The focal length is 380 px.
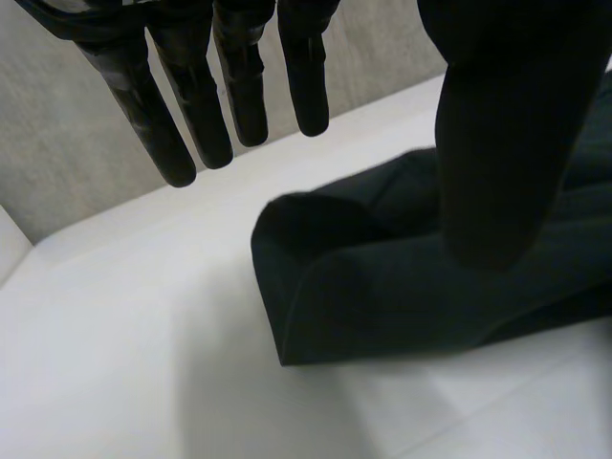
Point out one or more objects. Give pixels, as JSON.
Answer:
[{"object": "shorts", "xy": [382, 287]}]

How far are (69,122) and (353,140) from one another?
404mm

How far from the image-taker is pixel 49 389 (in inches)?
9.66

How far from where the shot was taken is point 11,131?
515 mm

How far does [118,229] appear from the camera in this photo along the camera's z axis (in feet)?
1.59

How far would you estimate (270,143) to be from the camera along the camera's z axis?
0.63m

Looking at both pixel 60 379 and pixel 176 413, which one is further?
pixel 60 379

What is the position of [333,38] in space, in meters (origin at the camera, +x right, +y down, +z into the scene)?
(0.043, -0.313, 0.602)

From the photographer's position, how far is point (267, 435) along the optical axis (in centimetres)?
16.7

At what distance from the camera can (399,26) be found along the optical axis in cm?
62.7

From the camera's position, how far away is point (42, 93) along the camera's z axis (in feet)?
1.67

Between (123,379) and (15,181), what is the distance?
46.6cm

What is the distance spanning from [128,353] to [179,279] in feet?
0.26

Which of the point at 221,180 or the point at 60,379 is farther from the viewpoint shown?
the point at 221,180

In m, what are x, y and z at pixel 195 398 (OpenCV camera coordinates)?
(-0.059, 0.088, 0.199)

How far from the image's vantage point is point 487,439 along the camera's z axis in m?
0.14

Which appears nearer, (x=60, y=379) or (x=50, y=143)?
(x=60, y=379)

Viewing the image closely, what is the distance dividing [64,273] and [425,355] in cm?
40.6
